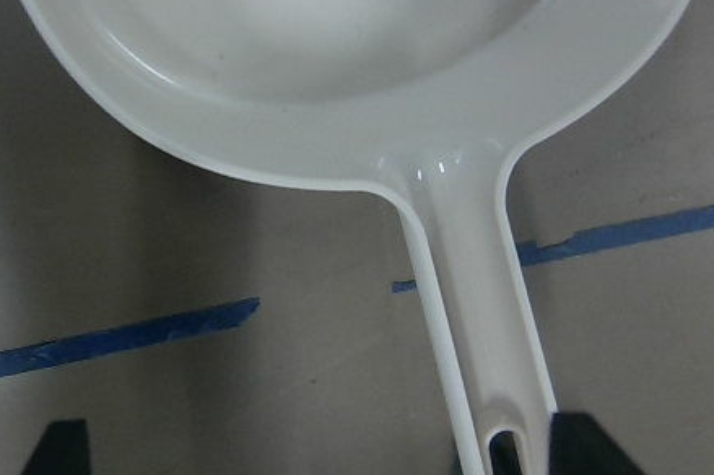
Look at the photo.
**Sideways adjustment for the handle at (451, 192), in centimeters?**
right: 4.5 cm

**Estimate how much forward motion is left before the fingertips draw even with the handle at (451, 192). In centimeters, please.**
~7.0 cm

